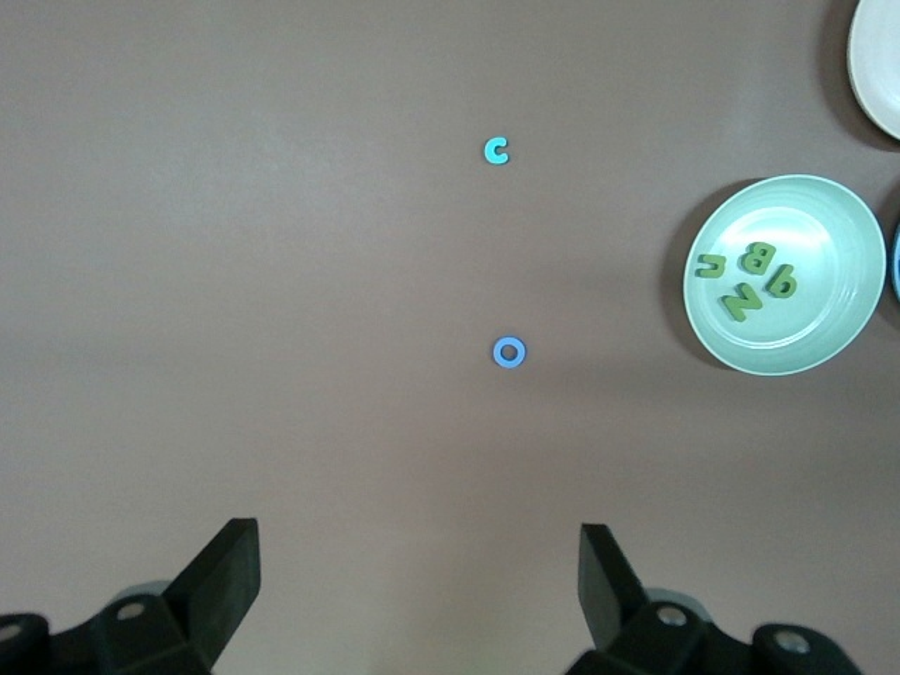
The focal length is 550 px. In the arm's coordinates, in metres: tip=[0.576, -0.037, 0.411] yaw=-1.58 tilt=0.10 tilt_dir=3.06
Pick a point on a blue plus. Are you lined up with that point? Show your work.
Blue plus: at (498, 158)
Going straight down, the gripper lands at: (447, 330)
Error right in the image: about 0.054 m
Error up in the image: about 0.172 m
Image right, in the arm's axes = (cos(yaw), sin(yaw)) = (cos(-1.58), sin(-1.58)) = (-0.009, -1.000)
Image up, in the arm's axes = (-sin(yaw), cos(yaw)) = (1.000, -0.009)
Move = error right * image right + error up * image up = 0.054 * (-0.009, -1.000) + 0.172 * (1.000, -0.009) = (0.172, -0.056) m
New position = tip + move = (0.576, -0.037) + (0.172, -0.056) = (0.748, -0.093) m
Distance to move = sqrt(0.172^2 + (-0.056)^2) = 0.181 m
Lined up (within 0.02 m)? 0.181 >= 0.02, so no
